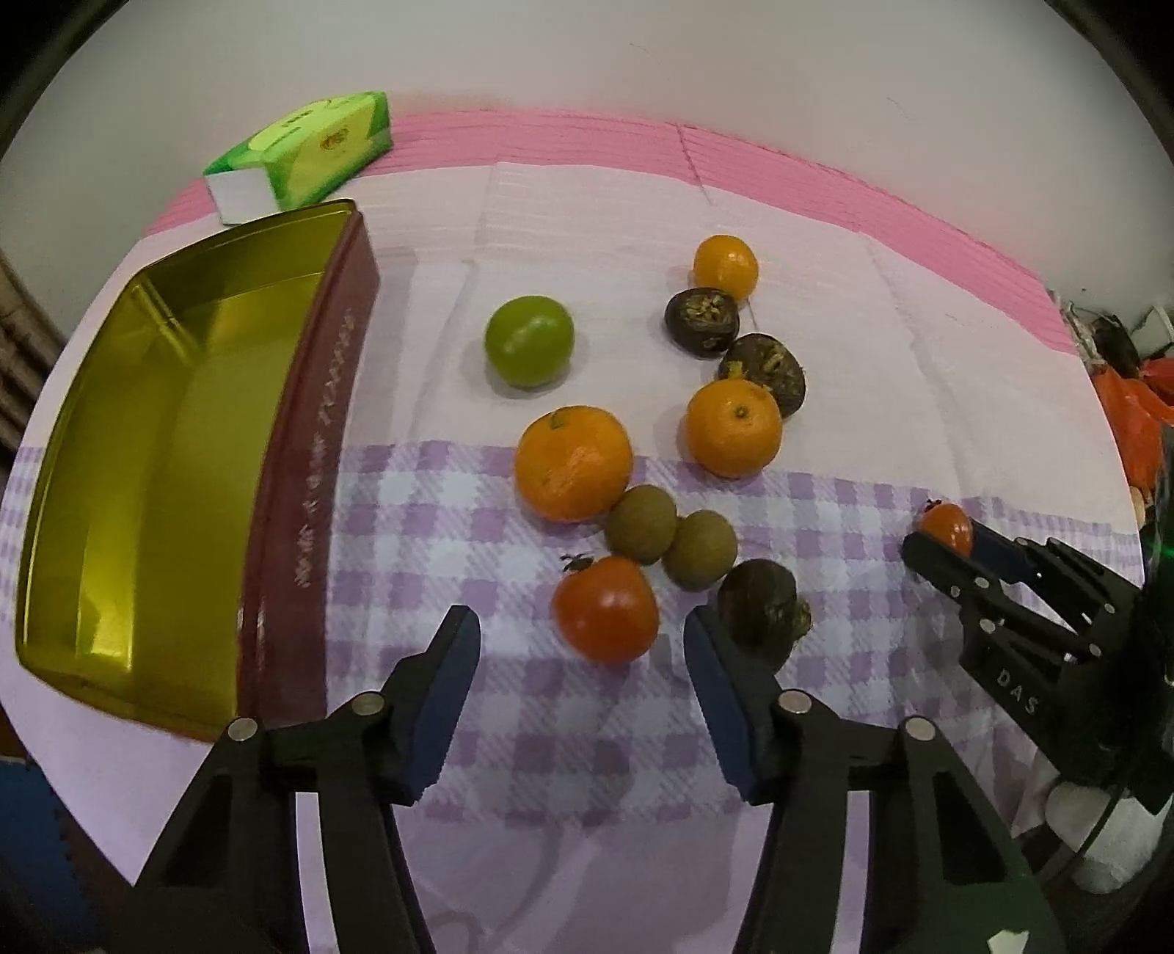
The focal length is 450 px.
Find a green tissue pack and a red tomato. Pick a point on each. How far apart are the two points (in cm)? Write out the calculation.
Green tissue pack: at (287, 166), depth ≈ 19.3 cm
Red tomato: at (605, 610), depth ≈ 12.7 cm
Difference across the image ≈ 32.9 cm
Depth difference = 19.3 − 12.7 = 6.6 cm
Straight-line distance = √(difference across the image² + depth difference²) = √(32.9² + 6.6²) = 33.6 cm
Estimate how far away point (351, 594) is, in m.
0.146
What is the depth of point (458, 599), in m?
0.149
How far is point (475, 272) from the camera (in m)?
0.213
